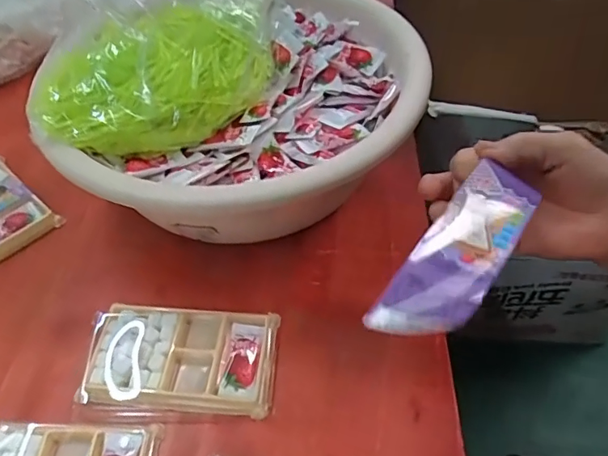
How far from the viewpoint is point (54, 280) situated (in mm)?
421

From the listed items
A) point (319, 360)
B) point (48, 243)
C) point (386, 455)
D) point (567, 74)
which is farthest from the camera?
point (567, 74)

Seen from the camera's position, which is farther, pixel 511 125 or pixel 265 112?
pixel 511 125

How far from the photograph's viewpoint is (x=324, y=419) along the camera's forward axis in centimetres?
34.1

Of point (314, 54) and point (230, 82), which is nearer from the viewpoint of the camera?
point (230, 82)

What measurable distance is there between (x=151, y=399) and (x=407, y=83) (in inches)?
12.11

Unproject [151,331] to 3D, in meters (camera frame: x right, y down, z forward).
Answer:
(-0.116, 0.079, 0.375)

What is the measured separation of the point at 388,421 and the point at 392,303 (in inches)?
6.43

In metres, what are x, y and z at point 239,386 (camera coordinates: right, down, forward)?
(-0.045, 0.112, 0.348)

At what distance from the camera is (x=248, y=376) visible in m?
0.353

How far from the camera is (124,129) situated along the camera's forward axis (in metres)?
0.360

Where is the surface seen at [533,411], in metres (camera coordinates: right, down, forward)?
(0.470, 0.376, 1.009)

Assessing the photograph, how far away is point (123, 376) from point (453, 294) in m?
0.248

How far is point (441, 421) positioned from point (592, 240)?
0.153 meters

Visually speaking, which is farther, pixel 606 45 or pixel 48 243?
pixel 606 45

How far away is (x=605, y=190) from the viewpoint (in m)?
0.280

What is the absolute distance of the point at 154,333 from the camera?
0.374 meters

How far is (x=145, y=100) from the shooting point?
0.367 meters

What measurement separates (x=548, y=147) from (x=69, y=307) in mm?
370

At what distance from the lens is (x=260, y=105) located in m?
0.408

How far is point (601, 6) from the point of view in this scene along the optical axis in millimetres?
941

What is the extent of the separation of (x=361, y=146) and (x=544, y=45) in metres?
0.891

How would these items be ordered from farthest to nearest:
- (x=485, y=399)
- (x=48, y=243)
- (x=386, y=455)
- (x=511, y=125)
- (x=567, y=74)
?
1. (x=567, y=74)
2. (x=485, y=399)
3. (x=511, y=125)
4. (x=48, y=243)
5. (x=386, y=455)
